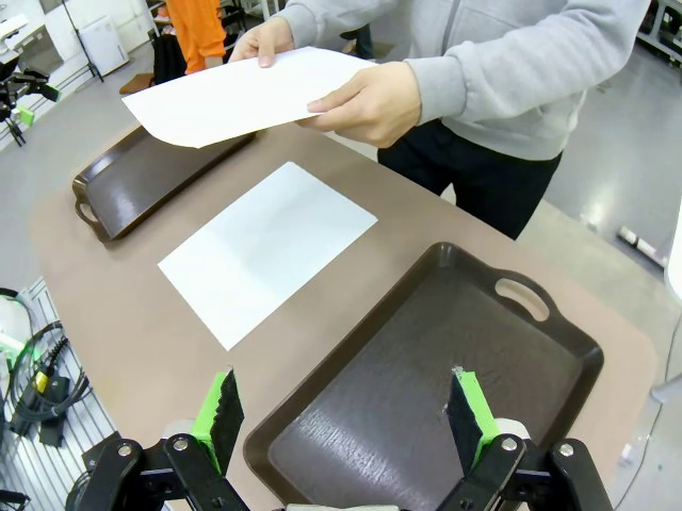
Operator: Compared with the spot at (70,48), is the spot at (378,127) farther from the camera? Reply YES or NO.
Robot: NO.
Operator: Find the distance between the spot at (291,204) and the spot at (432,406). (in cm) Number only.
Robot: 38.3
Operator: Please tell me the depth of the spot at (424,137) as seen from the camera. (in cm) Number only.
Robot: 75.5
Operator: What's the range from the camera to the spot at (162,32)? (in cm) Number only.
Robot: 238.1
Operator: In terms of distance to the camera, which is greater: the spot at (291,204) or the spot at (432,406)?
Robot: spot at (291,204)
Operator: Could you check if the spot at (539,408) is closer to the camera than 20 centimeters? Reply YES or NO.
Robot: NO.
Operator: Estimate the distance that separates the spot at (162,32) and the spot at (378,127). (in cm) Number only.
Robot: 297.6
